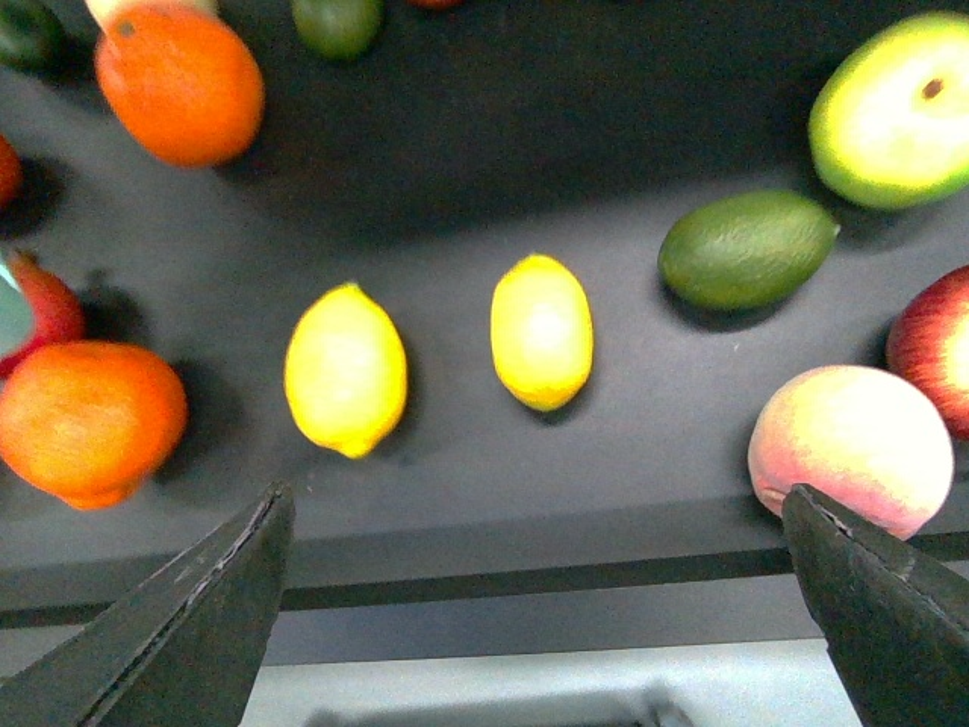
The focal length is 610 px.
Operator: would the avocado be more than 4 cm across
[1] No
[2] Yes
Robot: 2
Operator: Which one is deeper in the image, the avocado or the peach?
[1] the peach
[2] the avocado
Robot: 2
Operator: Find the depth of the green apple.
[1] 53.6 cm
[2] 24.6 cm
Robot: 2
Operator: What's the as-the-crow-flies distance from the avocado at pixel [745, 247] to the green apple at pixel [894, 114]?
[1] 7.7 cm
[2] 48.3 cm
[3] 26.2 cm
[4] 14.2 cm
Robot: 1
